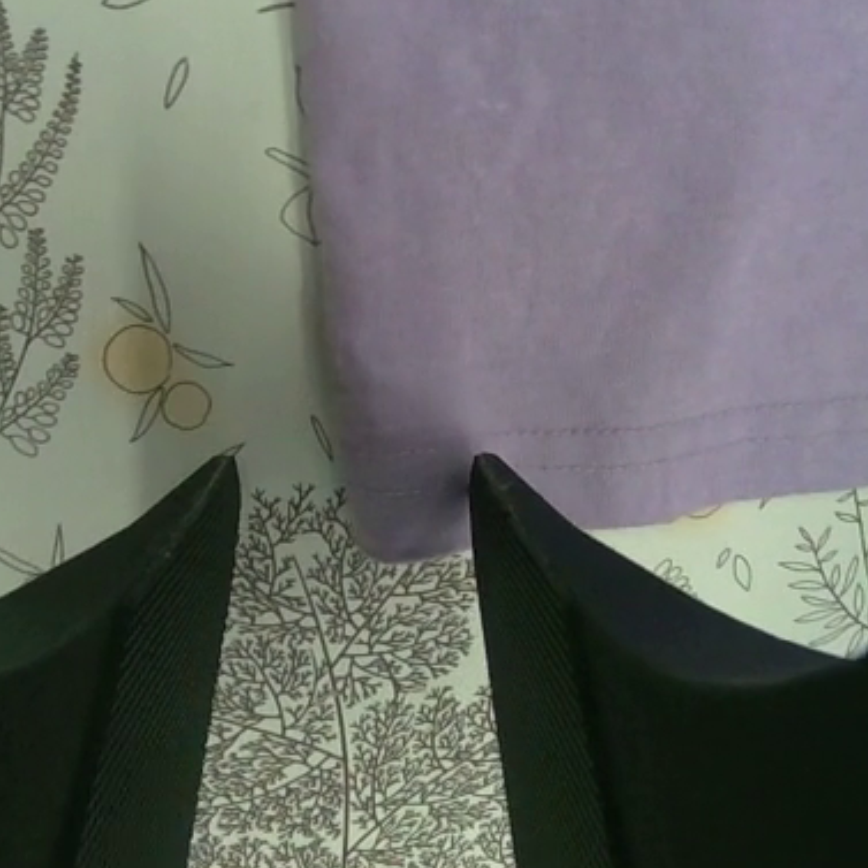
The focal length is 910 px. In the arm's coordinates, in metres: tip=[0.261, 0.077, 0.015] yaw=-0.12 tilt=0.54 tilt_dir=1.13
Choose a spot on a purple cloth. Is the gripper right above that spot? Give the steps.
Purple cloth: at (698, 90)
Going straight down, the gripper lands at: (346, 457)
Error right in the picture ≈ 0.055 m
Error up in the picture ≈ 0.060 m
Picture right, in the arm's axes = (cos(yaw), sin(yaw)) = (cos(-0.12), sin(-0.12)) = (0.993, -0.120)
Picture up, in the arm's axes = (-sin(yaw), cos(yaw)) = (0.120, 0.993)
Move = error right × picture right + error up × picture up = 0.055 × (0.993, -0.120) + 0.060 × (0.120, 0.993) = (0.062, 0.053) m
Target = tip + move = (0.261, 0.077) + (0.062, 0.053) = (0.323, 0.130) m
Length of the move = √(0.062² + 0.053²) = 0.082 m
Lined up (within 0.02 m)? 0.082 ≥ 0.02, so no
